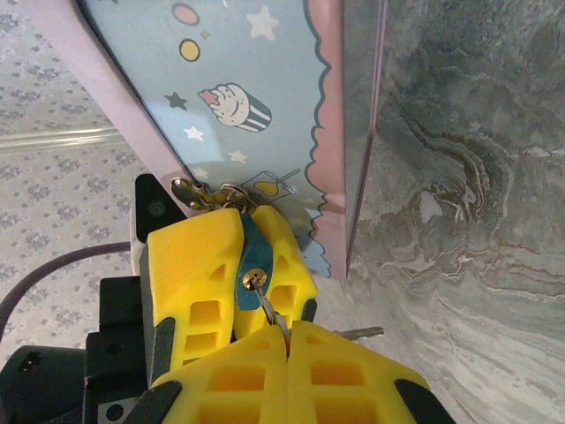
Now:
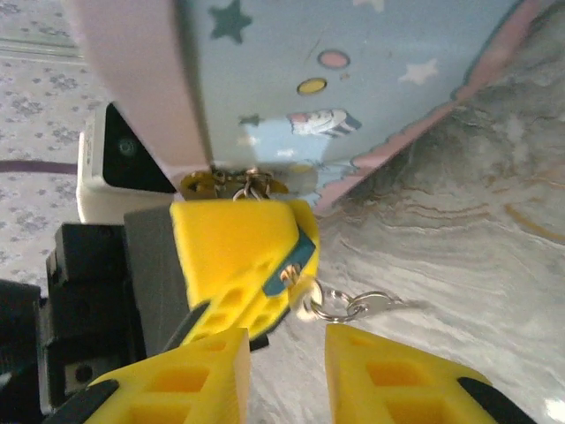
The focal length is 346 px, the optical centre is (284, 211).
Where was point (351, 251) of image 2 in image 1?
[452, 312]
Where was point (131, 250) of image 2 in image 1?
moved
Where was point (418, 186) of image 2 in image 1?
[519, 244]
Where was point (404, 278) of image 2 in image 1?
[519, 352]
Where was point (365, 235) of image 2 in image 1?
[465, 295]
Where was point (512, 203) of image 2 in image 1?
out of view
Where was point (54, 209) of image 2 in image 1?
hidden
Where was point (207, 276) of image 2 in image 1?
moved
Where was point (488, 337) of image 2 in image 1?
out of view
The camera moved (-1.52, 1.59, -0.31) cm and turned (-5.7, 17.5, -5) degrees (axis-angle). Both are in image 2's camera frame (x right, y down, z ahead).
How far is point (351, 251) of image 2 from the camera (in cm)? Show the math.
Same point in image 1: (452, 312)
Lens distortion: small
Corrected for the turn = (452, 312) rotated by (5.7, -17.5, 5) degrees = (326, 277)
Parallax in y = 277 - 251 = 26 px
Pixels from centre = 277 - 211 = 66 px
Depth = (focal length * move down - pixels from centre * move ahead) / parallax = (346 * 1.59 - 66 * (-0.31)) / 26 = (550.14 - (-20.46)) / 26 = 570.6 / 26 = 21.9 cm
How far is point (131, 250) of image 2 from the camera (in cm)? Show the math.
Same point in image 1: it moved, so can't triangulate
Estimated depth ~ 12.8 cm
